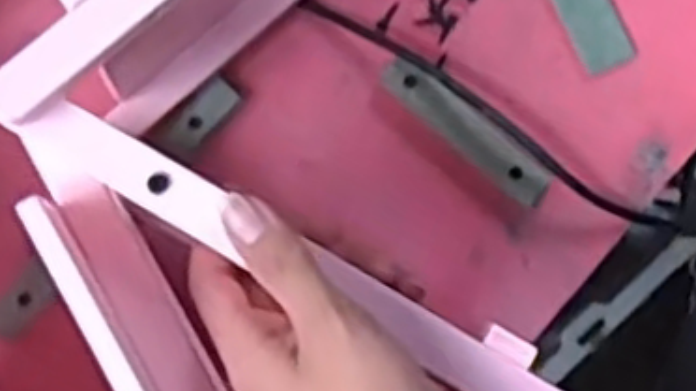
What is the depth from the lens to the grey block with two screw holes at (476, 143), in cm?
63.6
